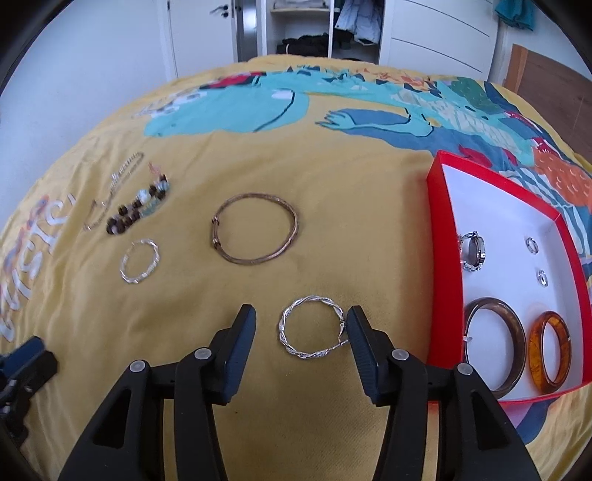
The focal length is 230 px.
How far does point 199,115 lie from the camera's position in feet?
1.020

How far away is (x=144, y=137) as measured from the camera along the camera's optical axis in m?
0.279

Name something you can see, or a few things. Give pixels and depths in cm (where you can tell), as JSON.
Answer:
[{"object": "twisted hoop", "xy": [312, 328]}, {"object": "yellow bedspread", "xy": [333, 229], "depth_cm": 16.5}]

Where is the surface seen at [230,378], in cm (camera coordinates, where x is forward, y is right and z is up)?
(6.9, -2.5, -4.5)

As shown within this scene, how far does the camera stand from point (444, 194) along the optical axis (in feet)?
0.473

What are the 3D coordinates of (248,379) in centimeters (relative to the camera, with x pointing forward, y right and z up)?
(10.7, -2.9, -6.8)

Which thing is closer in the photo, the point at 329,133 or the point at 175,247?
the point at 175,247

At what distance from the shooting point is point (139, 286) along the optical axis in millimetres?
137

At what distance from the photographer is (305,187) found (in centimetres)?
19.3

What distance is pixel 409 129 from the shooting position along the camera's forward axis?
0.271m

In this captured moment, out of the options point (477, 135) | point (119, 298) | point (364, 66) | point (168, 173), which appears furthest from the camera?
point (364, 66)

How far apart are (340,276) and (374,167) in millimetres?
126

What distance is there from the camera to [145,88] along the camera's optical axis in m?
1.248

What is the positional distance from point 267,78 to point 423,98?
0.392m

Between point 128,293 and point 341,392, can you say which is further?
point 128,293

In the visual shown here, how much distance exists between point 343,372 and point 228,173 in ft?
0.636

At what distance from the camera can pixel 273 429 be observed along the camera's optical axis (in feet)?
0.297

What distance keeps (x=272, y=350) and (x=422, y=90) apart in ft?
2.443
